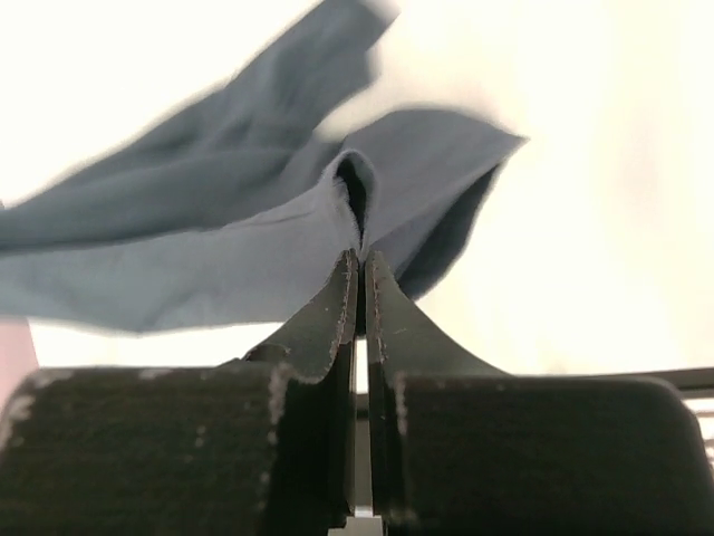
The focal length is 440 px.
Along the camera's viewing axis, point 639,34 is 44.9 centimetres out.
